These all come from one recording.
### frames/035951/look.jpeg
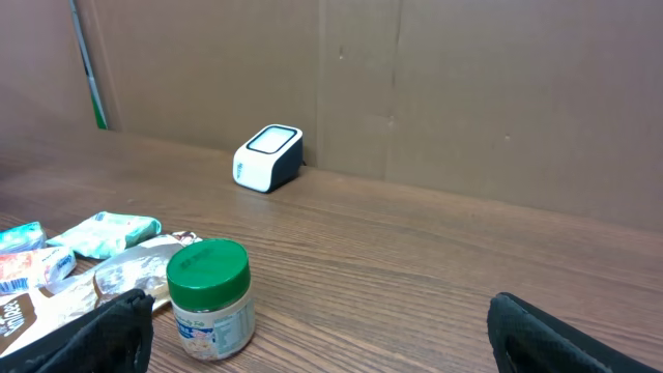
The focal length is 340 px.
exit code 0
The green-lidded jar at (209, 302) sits 26 centimetres from the camera.
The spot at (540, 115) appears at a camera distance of 51 centimetres.
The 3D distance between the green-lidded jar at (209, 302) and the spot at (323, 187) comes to 38 centimetres.
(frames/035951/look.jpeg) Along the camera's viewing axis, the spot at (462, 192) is 60 centimetres out.
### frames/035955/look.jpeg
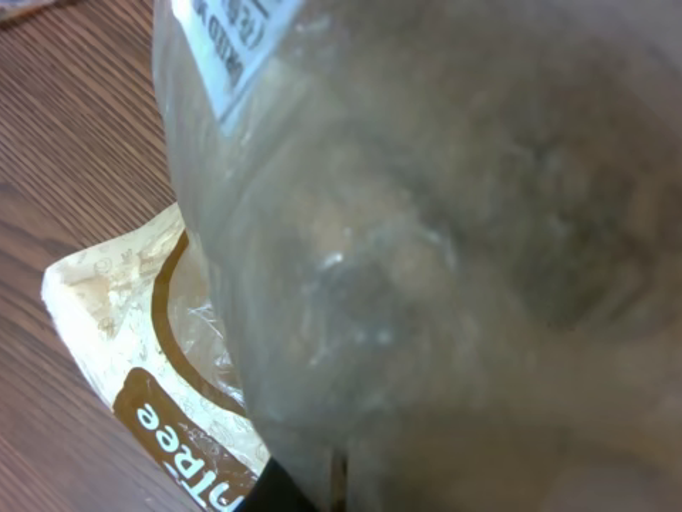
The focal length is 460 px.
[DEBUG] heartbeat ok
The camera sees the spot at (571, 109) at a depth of 12 centimetres.
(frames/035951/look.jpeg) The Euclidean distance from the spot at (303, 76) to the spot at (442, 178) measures 33 centimetres.
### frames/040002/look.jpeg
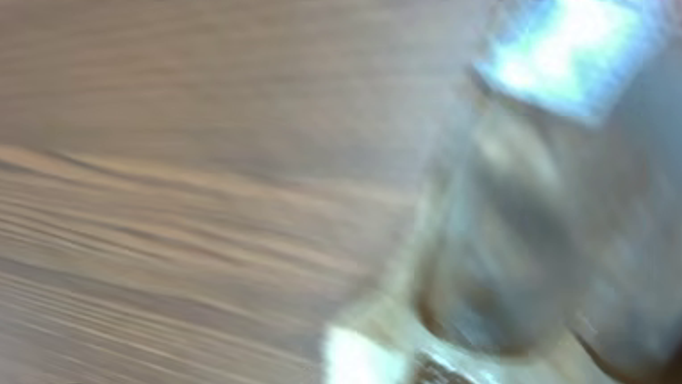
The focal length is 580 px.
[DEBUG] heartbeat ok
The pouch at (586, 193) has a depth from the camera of 23 centimetres.
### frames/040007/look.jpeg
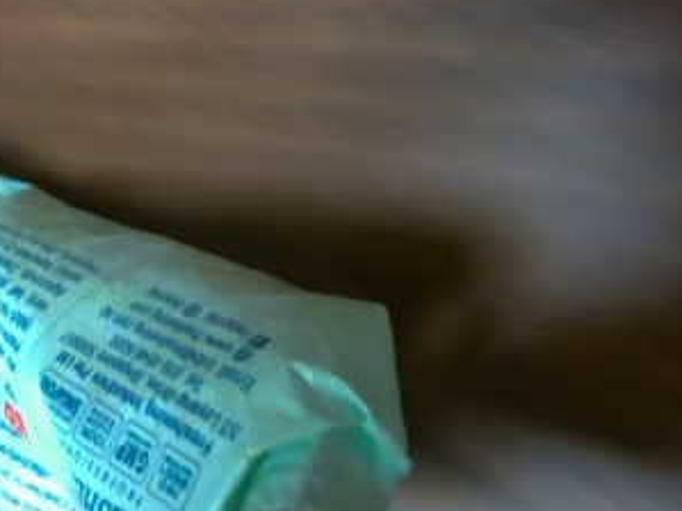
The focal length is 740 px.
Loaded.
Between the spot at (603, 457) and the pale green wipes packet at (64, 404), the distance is 7 centimetres.
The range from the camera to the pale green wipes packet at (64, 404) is 8 centimetres.
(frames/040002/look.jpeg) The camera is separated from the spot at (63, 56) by 30 centimetres.
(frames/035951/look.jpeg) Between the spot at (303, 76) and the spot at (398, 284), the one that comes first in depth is the spot at (398, 284).
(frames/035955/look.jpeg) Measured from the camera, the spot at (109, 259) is 20 centimetres away.
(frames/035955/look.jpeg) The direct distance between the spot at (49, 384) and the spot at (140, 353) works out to 7 centimetres.
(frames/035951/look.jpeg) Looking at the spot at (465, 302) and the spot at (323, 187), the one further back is the spot at (323, 187).
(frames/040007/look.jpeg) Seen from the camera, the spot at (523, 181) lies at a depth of 10 centimetres.
